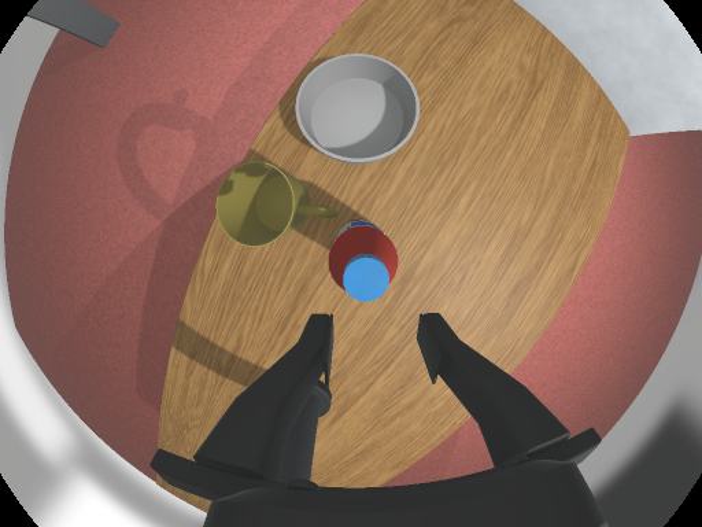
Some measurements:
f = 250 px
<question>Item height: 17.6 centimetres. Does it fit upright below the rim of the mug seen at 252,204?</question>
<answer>no</answer>
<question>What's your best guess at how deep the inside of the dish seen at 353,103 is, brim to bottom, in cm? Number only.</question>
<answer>4.8</answer>
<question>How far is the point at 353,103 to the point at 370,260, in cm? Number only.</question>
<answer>23.4</answer>
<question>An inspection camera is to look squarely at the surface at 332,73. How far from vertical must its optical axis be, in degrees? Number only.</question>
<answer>83</answer>
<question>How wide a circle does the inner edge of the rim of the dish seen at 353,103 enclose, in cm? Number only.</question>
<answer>12.9</answer>
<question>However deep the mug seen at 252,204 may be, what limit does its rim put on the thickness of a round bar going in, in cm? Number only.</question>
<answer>7.7</answer>
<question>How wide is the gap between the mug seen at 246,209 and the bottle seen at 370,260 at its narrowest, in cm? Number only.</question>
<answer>1.4</answer>
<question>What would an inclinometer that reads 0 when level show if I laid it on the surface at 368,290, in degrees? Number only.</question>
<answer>0</answer>
